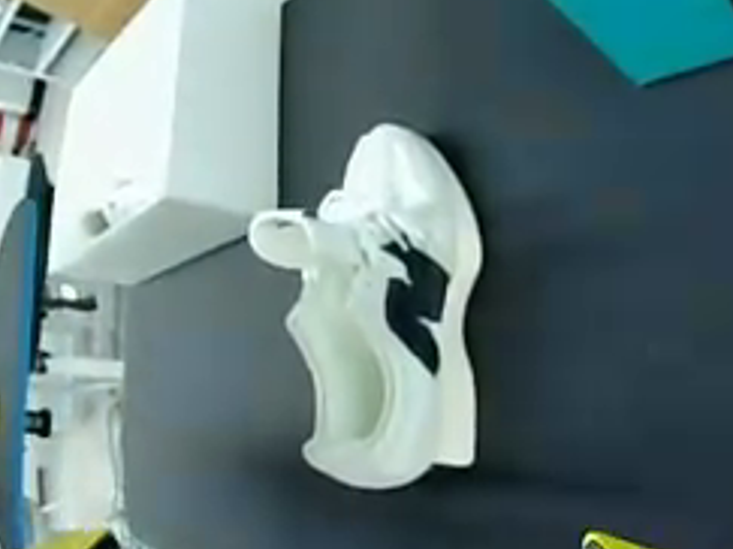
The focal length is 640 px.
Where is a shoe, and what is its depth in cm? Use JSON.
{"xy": [378, 318], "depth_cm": 43.2}
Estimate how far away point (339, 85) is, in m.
0.641
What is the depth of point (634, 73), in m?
0.384
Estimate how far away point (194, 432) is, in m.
0.770
